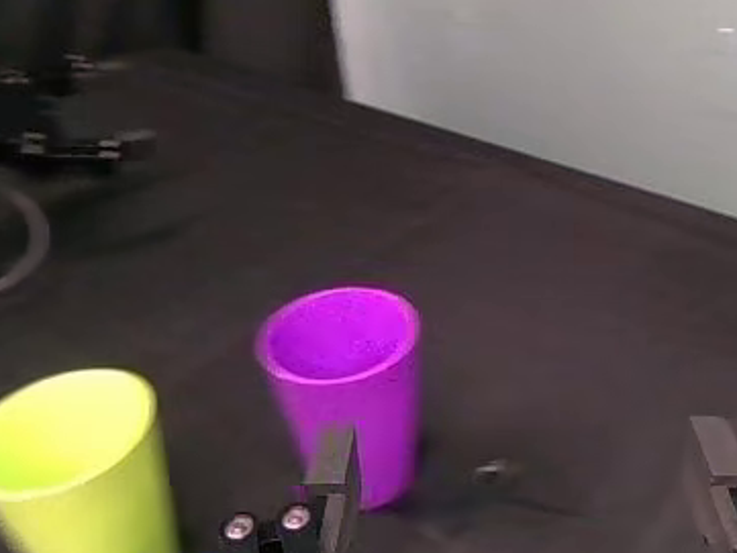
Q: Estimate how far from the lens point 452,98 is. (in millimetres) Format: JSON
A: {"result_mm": 1063}
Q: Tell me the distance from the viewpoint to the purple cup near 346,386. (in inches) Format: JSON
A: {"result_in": 12.3}
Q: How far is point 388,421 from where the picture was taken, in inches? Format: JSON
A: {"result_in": 13.2}
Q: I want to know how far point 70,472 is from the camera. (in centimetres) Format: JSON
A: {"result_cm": 34.3}
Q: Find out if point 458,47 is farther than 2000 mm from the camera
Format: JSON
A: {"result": false}
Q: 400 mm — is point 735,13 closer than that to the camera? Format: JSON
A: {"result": false}
